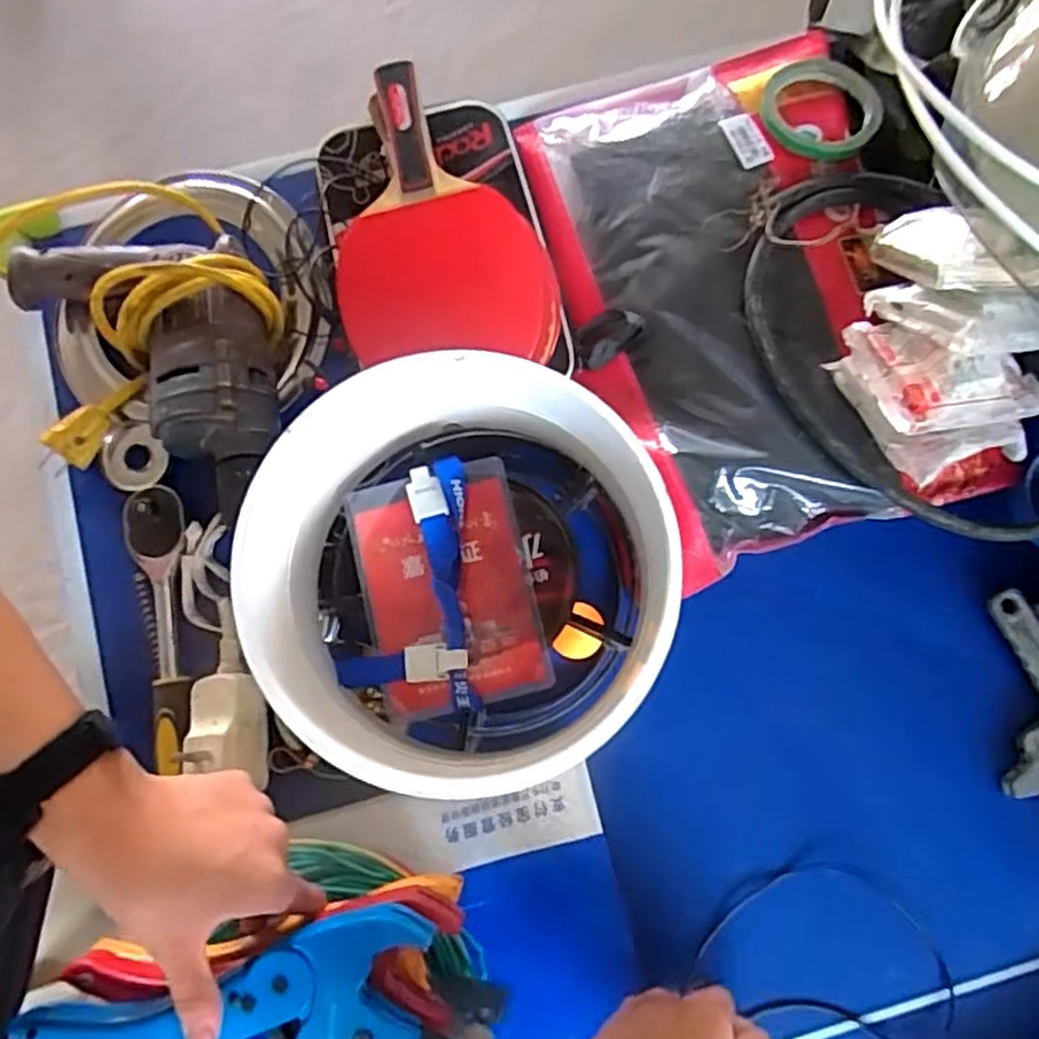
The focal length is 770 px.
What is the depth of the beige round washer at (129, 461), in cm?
58.3
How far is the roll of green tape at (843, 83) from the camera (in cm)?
60.4
